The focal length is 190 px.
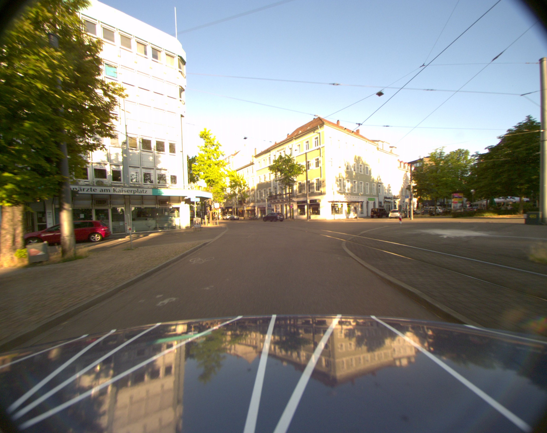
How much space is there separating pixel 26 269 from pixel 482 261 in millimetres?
14929

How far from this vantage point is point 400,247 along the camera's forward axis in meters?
8.70

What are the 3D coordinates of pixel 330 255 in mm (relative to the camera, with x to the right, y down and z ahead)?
(2208, 1468, 7571)

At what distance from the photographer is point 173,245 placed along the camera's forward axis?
10.9m

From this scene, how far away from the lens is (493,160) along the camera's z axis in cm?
2400

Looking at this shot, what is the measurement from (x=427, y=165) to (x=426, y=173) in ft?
18.0

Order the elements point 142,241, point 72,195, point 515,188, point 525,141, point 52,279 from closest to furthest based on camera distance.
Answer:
point 52,279
point 72,195
point 142,241
point 525,141
point 515,188

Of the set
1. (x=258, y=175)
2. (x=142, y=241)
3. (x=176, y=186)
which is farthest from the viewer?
(x=258, y=175)

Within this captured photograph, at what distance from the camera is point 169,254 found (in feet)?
26.8

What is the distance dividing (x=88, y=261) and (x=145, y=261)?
2475mm

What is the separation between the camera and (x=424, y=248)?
815cm

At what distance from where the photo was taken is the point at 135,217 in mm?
22009

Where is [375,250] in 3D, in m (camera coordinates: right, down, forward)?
(4.37, 1.38, 8.31)

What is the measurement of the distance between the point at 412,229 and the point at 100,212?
29.2 metres

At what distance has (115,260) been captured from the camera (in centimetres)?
762

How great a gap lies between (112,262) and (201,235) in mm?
8277

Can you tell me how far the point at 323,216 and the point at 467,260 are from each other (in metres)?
29.1

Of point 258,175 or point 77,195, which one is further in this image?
point 258,175

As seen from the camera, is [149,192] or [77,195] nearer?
[77,195]

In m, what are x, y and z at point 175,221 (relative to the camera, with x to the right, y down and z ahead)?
(-10.35, 0.27, 20.17)

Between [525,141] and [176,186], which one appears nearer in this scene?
[176,186]

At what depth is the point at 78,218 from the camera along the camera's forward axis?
2041 centimetres

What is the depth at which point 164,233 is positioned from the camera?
679 inches
